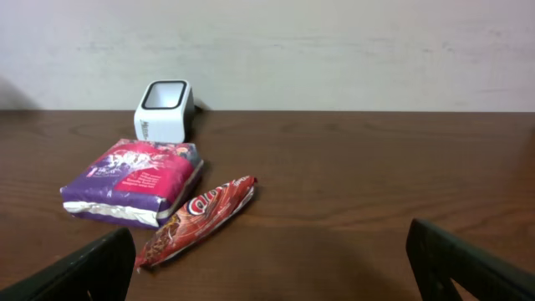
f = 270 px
Query: Which direction, left or right, do you sweep the snack wrapper at pixel (130, 189) to get it closer to the gripper, as the camera sees it?
Result: right
Query: To line up the gripper with the red wrapper at pixel (209, 209), which way, left or right, should the red wrapper at pixel (209, 209) be moved in the camera's view?
Result: right
